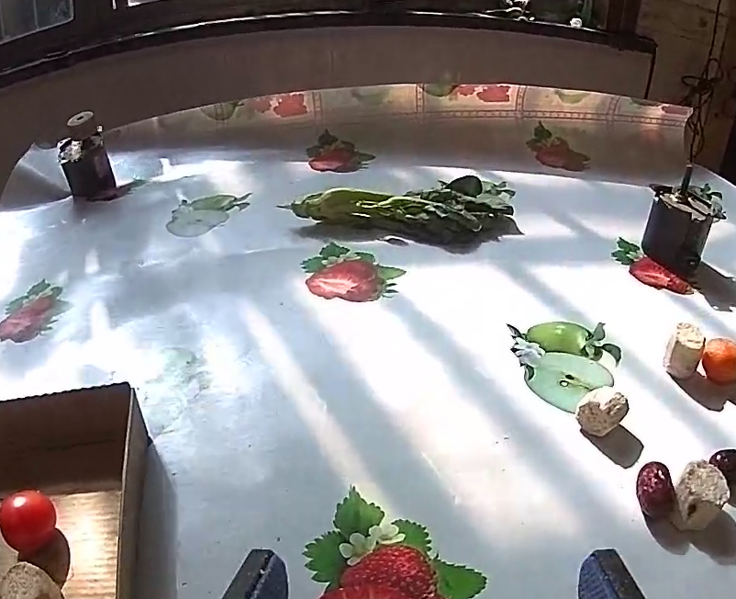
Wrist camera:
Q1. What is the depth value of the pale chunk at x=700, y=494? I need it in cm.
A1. 22.9 centimetres

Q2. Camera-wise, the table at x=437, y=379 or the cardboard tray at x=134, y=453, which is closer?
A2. the cardboard tray

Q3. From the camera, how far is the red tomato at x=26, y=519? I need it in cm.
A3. 22.3 centimetres

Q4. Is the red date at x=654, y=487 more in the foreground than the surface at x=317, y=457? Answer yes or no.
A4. yes

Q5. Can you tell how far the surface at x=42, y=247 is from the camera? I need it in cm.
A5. 51.4 centimetres

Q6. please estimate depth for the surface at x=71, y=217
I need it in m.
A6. 0.571 metres

